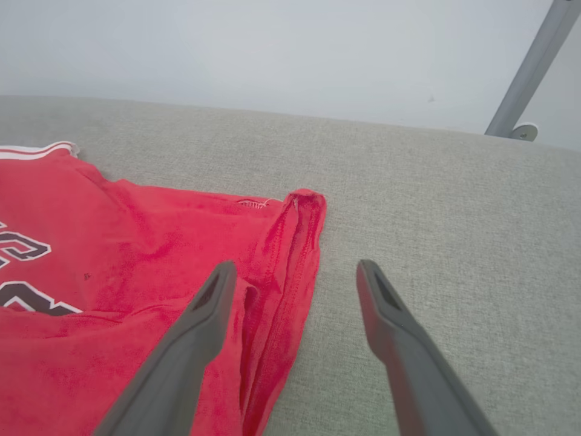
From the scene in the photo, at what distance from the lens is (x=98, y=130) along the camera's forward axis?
354 mm

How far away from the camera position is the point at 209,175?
0.956 feet

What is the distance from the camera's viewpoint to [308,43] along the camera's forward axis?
449 millimetres

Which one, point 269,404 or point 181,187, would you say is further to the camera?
point 181,187

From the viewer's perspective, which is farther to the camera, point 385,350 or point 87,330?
point 87,330

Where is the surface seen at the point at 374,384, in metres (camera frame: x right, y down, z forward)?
(0.051, 0.101, 0.180)

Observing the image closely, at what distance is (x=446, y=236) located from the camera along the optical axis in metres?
0.24

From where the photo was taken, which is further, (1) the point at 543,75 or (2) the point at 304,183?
(1) the point at 543,75

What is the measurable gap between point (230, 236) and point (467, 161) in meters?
0.26

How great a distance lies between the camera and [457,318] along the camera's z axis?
8.00 inches

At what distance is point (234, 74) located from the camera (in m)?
0.50

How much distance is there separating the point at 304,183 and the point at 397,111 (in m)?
0.32

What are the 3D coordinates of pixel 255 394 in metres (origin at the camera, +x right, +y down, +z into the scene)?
(-0.021, 0.105, 0.176)

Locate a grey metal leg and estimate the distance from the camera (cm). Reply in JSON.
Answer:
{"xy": [531, 61], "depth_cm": 42.3}

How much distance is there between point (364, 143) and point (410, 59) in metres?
0.21

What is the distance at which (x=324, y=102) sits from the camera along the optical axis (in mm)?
518

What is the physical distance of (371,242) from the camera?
0.789ft

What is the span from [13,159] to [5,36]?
423 millimetres
